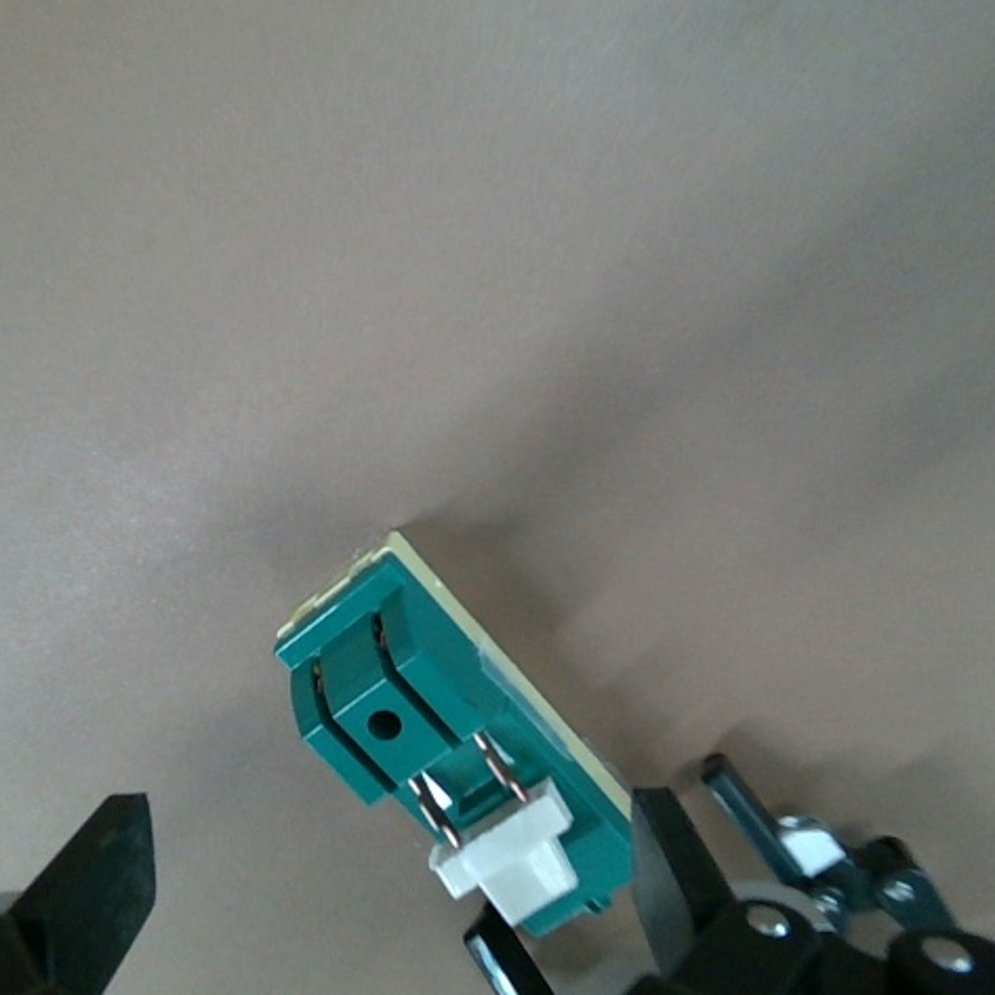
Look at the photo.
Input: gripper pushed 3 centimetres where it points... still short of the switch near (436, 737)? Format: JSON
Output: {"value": true}
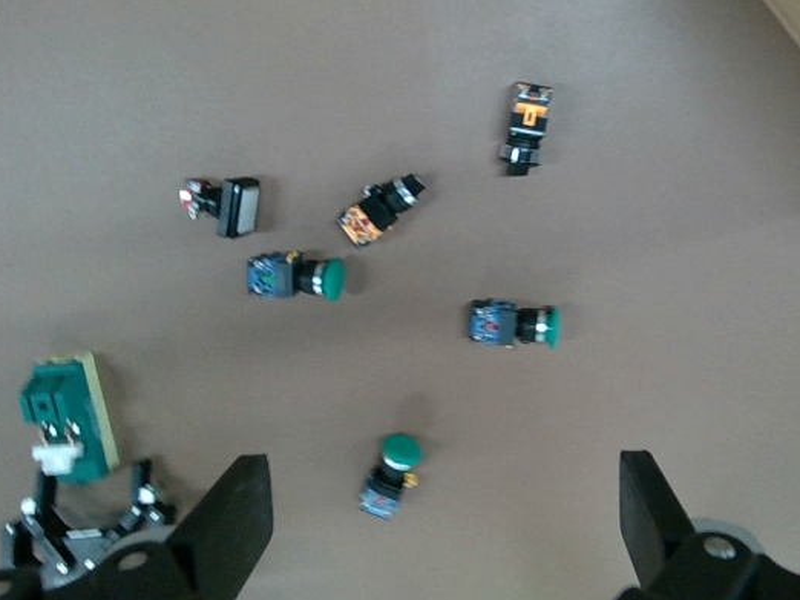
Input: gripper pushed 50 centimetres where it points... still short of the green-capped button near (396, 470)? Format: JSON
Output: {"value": false}
